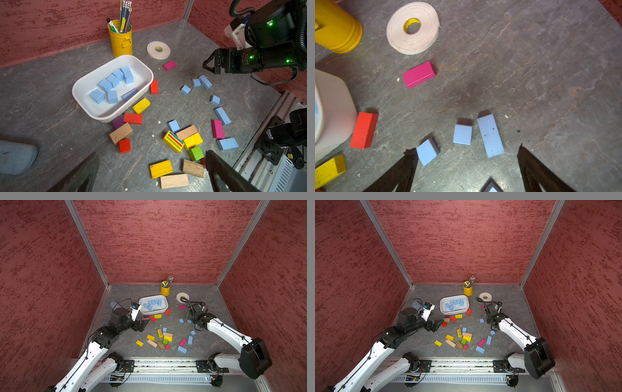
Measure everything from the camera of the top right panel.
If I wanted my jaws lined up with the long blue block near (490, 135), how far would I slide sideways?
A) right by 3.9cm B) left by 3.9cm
A
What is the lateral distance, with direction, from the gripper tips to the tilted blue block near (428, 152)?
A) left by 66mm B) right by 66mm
A
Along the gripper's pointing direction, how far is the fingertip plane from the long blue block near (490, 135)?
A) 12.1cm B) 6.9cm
B
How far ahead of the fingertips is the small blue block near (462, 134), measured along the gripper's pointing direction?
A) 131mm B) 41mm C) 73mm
C
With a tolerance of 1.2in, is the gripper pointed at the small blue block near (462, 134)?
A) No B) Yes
A
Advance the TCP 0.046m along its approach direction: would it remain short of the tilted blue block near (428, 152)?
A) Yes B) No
A
